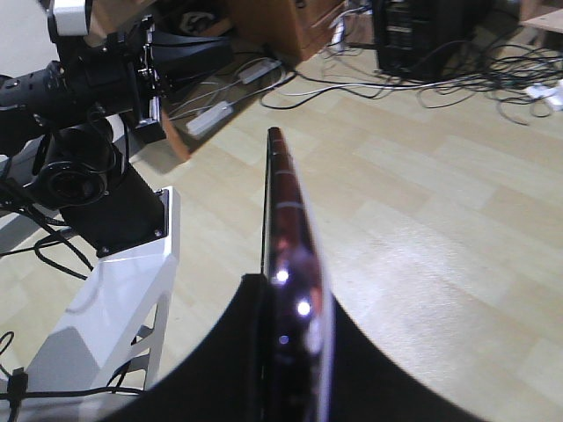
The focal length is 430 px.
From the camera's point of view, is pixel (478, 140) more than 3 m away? no
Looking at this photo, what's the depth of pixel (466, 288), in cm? Roughly 117.8 cm from the viewpoint.
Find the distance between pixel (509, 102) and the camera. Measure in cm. Approximately 156.6 cm.
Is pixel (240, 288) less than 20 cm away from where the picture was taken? yes
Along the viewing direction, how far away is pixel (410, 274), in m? About 1.244 m.
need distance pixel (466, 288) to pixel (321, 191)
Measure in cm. Best guess: 56.4 cm.
